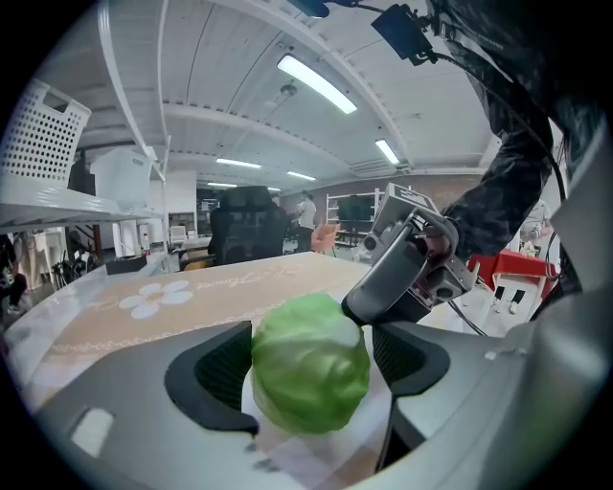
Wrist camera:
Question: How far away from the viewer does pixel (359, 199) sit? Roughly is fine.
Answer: Depth: 14 feet.

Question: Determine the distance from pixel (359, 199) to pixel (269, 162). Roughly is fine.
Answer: Approximately 10 feet.

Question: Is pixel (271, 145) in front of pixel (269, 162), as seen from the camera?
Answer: Yes

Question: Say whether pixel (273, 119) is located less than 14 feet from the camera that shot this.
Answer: Yes

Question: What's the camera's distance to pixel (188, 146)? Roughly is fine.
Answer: It's roughly 9 feet from the lens.

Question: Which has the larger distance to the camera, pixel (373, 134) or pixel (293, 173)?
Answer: It's pixel (293, 173).

